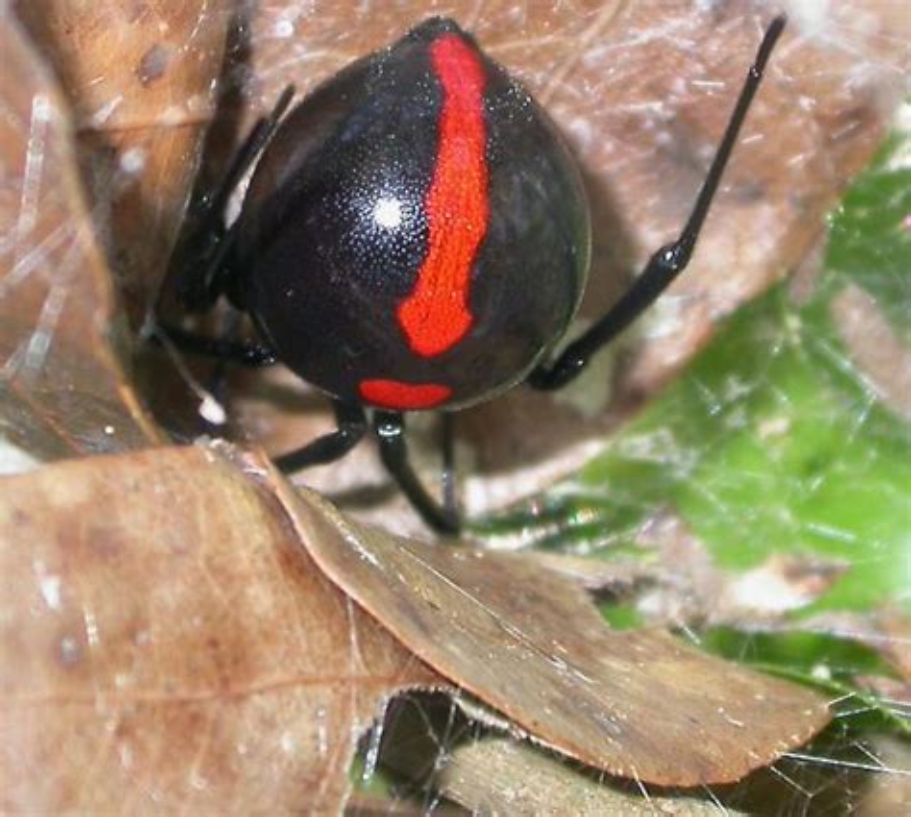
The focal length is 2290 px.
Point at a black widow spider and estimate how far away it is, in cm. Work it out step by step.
Position in the image: (414, 243)
Edge pixels: (160, 335), (742, 122)
Apparent span = √((742 − 160)² + (335 − 122)²) = 620 px
Real span ≈ 1.8 cm
Depth = focal length × real span ÷ apparent span = 2290 × 1.8 ÷ 620 = 6.6 cm
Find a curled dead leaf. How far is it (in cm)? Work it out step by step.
Position in the image: (562, 656)
Edge pixels: (254, 468), (777, 756)
Apparent span = √((777 − 254)² + (756 − 468)²) = 597 px
Real span ≈ 1.7 cm
Depth = focal length × real span ÷ apparent span = 2290 × 1.7 ÷ 597 = 6.5 cm
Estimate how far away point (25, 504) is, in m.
0.06
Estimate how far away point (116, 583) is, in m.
0.06
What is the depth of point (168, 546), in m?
0.06
